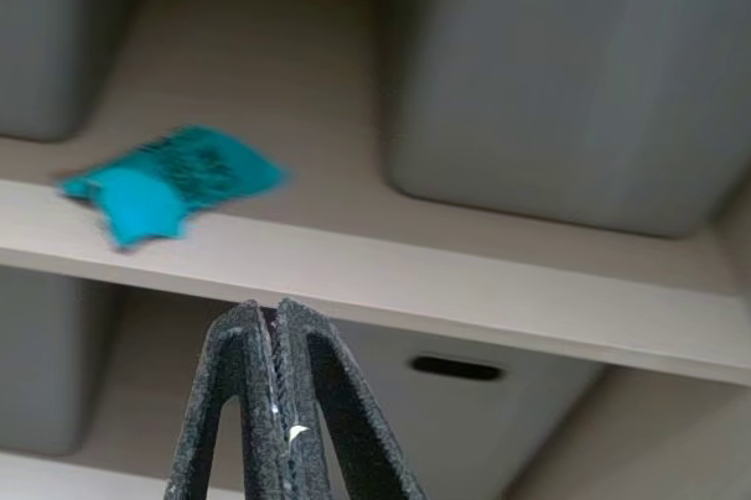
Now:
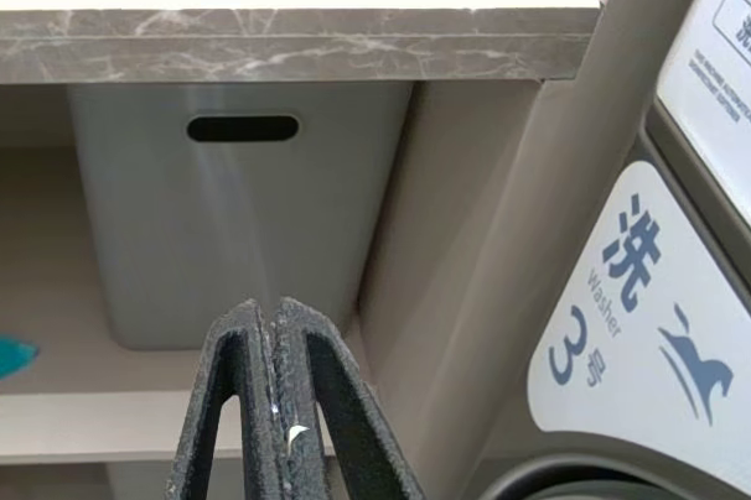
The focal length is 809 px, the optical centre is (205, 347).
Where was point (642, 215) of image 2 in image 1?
out of view
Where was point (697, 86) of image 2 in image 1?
out of view
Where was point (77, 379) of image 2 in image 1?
[335, 218]
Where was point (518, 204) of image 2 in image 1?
out of view
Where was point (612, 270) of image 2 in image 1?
out of view
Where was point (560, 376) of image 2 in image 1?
out of view
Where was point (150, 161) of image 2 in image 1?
out of view
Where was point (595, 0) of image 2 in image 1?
out of view
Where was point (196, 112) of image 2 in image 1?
out of view
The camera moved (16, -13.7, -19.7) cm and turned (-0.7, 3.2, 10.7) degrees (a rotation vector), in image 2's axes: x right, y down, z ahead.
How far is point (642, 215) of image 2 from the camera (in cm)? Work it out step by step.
In image 1: out of view, so can't triangulate
Depth ~ 32.7 cm
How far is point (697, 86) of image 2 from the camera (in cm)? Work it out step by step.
In image 1: out of view, so can't triangulate
Depth ~ 29.2 cm
